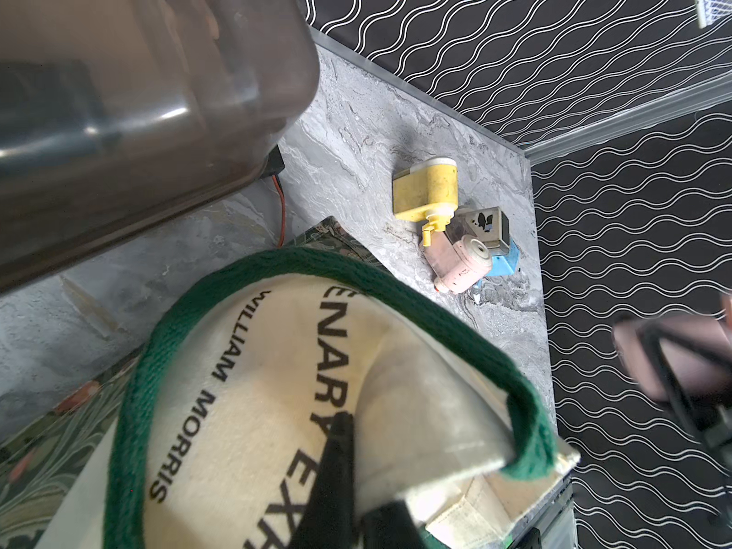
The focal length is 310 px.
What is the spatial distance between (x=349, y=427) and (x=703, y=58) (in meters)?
0.777

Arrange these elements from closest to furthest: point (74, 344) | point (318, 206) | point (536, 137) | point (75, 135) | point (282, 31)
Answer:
point (75, 135)
point (282, 31)
point (74, 344)
point (318, 206)
point (536, 137)

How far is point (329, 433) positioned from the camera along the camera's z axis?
3.54 inches

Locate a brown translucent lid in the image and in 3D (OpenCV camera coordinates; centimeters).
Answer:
[94, 119], at (-6.3, -3.4, 6.9)

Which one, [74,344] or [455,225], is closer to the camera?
[74,344]

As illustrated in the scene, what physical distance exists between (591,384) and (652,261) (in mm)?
279

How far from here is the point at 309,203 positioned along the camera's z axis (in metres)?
0.343

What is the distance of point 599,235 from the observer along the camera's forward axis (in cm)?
69.8

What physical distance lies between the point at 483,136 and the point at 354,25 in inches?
14.02

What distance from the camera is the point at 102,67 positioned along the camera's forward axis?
7.0 cm

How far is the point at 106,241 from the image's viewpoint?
0.119m

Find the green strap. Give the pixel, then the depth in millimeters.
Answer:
(475, 343), 107 millimeters

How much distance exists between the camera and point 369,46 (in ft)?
1.424

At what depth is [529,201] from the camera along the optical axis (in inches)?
29.81

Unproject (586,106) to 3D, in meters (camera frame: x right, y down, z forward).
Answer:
(0.440, -0.315, 0.607)

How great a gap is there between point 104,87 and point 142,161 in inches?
0.67

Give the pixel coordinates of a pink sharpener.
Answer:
[688, 361]

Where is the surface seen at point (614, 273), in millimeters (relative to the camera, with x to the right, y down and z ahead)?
(543, -4, 677)

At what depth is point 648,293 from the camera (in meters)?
0.633

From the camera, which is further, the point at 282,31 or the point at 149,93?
the point at 282,31
